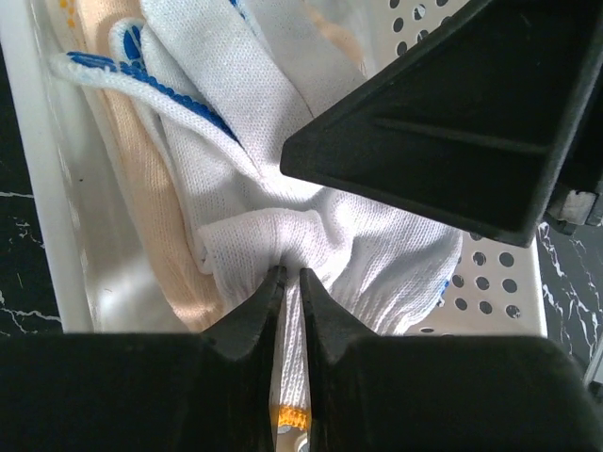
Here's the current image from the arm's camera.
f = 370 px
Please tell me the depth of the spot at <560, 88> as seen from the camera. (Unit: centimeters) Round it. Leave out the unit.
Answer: 9
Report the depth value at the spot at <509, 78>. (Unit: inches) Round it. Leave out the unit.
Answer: 4
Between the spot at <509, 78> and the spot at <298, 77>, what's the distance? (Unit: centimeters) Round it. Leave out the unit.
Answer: 7
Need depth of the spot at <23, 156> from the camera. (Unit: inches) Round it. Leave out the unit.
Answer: 6
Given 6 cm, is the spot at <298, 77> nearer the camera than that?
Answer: No
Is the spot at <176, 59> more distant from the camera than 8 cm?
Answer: Yes
